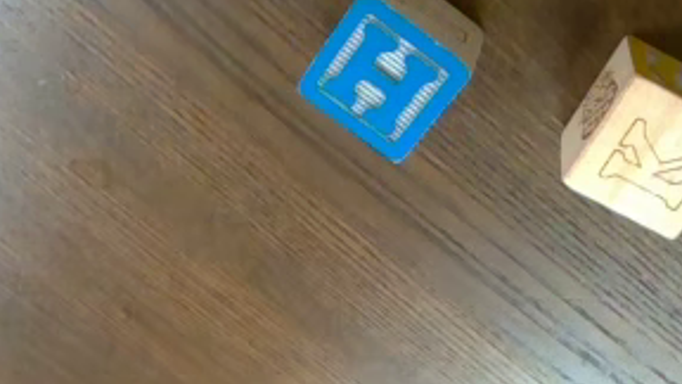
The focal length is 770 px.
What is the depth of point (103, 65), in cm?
21.9
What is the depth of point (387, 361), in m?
0.250
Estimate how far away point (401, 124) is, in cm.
17.5
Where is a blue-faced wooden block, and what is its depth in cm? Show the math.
Position in the image: (391, 67)
Endpoints: (348, 127), (443, 0)
Apparent size = √((443 - 348)² + (127 - 0)²) = 159 px
Real size ≈ 3.8 cm
Depth = focal length × real size / apparent size = 770 × 3.8 / 159 = 18.4 cm
